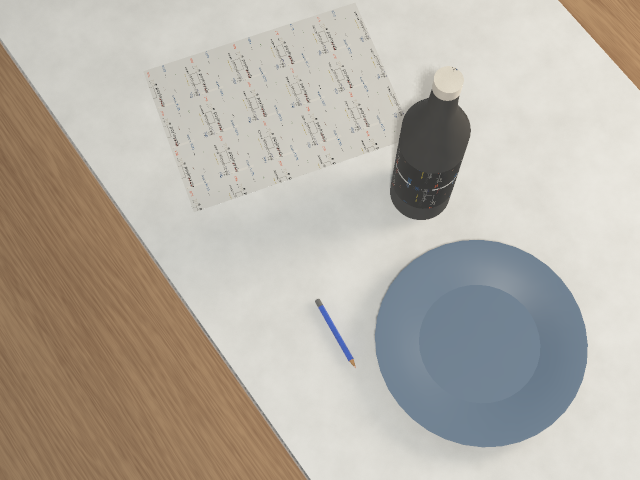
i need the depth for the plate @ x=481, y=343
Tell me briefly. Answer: About 1.30 m.
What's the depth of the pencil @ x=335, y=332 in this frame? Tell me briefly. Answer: That's 1.30 m.
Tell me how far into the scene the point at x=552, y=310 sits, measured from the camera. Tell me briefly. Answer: Depth: 1.30 m.
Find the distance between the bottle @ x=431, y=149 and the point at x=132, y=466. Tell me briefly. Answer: About 1.04 m, straight-line.
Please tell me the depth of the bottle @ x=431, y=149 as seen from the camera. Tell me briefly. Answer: Estimated at 1.16 m.
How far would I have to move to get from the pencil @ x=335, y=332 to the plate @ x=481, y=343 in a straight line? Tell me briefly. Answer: Estimated: 0.17 m.
